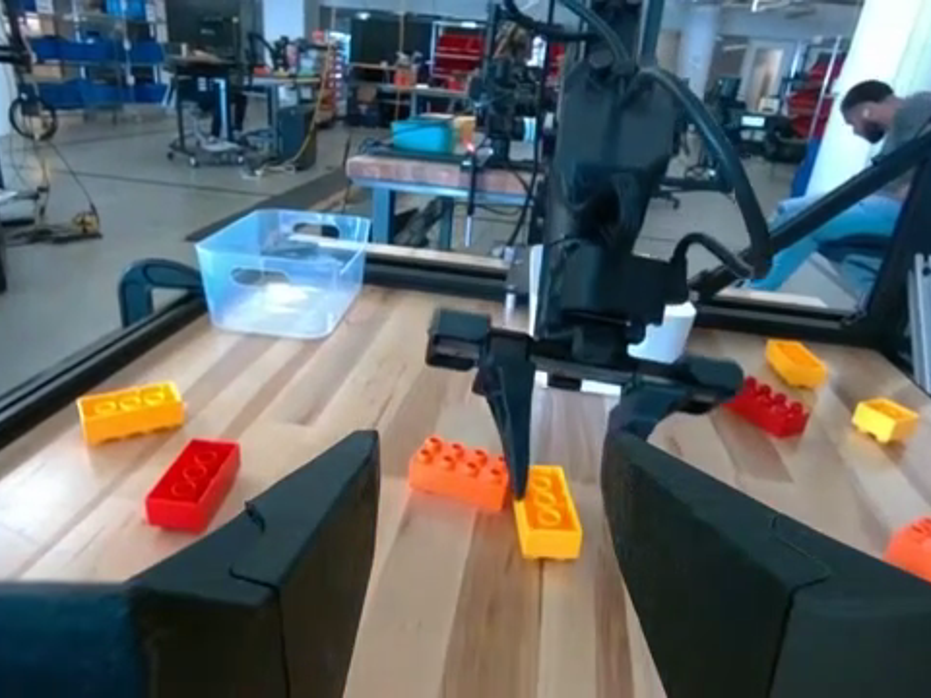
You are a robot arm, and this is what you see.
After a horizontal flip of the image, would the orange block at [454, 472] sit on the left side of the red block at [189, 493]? yes
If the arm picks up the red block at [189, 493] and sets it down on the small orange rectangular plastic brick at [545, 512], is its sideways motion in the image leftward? no
